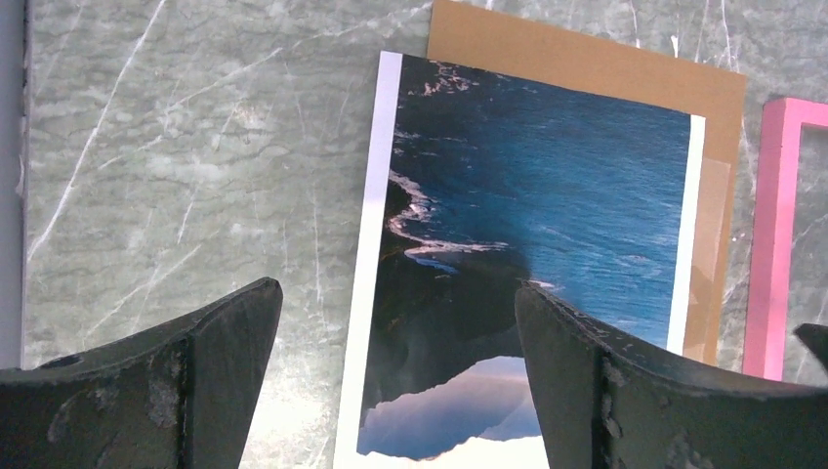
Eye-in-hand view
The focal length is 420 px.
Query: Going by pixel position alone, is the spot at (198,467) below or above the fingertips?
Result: below
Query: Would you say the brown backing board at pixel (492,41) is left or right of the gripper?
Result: right
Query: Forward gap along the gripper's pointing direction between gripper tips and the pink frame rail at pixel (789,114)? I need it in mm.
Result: 253
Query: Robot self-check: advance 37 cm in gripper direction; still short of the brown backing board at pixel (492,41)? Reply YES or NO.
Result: NO
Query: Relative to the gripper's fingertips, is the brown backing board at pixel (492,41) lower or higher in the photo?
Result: higher
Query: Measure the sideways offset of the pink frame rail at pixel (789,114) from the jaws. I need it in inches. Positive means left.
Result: -13.8
